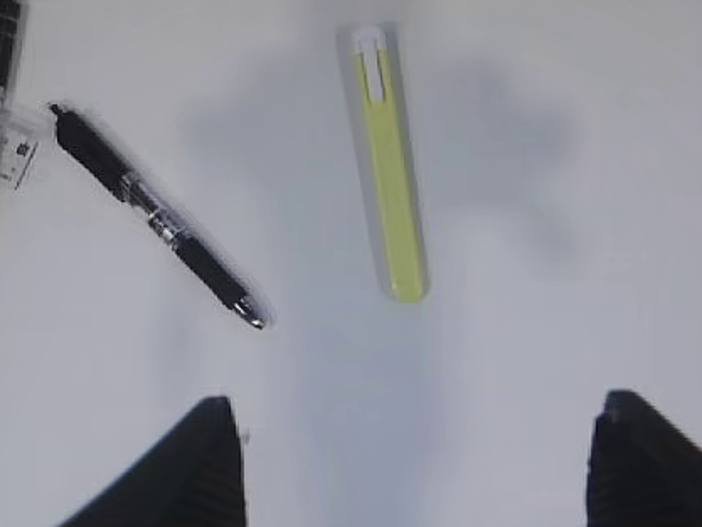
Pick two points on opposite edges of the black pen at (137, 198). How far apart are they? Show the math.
Actual span ≈ 14.0 cm
Opposite edges: (57, 118), (263, 324)
Span in the image = √((263 - 57)² + (324 - 118)²) = 291 px
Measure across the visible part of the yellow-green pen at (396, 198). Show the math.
Actual span ≈ 12.7 cm
Opposite edges: (370, 27), (412, 302)
Span in the image = √((412 - 370)² + (302 - 27)²) = 278 px
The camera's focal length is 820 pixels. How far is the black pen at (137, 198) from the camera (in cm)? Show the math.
Distance from the camera = focal length × actual span / span in the image = 820 × 14.0 / 291 = 39.5 cm
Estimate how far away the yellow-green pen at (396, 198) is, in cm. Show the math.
Distance from the camera = focal length × actual span / span in the image = 820 × 12.7 / 278 = 37.5 cm
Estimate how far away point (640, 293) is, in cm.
36.9
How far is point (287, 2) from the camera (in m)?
0.395
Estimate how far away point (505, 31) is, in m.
0.383
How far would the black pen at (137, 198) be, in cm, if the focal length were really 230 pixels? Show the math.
Distance from the camera = focal length × actual span / span in the image = 230 × 14.0 / 291 = 11.1 cm
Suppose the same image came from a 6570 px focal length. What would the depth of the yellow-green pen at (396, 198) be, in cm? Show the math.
Distance from the camera = focal length × actual span / span in the image = 6570 × 12.7 / 278 = 300.1 cm
